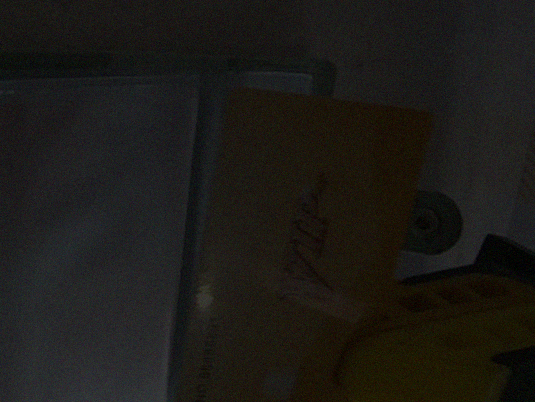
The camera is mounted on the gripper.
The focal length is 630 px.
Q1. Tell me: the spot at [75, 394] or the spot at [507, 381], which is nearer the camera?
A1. The spot at [75, 394] is nearer.

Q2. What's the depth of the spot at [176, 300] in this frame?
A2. It's 5.9 inches away.

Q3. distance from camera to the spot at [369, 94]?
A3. I'd say 10.4 inches.

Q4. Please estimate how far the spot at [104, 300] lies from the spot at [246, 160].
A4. I get 1.8 inches.

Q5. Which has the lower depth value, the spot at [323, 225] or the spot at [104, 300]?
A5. Closer: the spot at [104, 300]

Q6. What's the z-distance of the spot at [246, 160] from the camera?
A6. It's roughly 5.6 inches from the lens.

